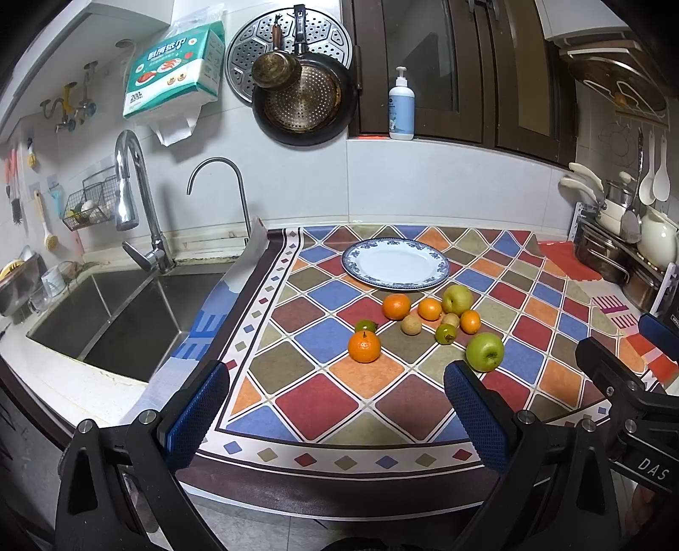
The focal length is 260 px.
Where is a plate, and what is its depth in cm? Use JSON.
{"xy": [395, 280], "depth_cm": 46.7}
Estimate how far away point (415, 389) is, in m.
0.271
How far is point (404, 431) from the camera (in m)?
0.227
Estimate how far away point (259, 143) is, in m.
0.520
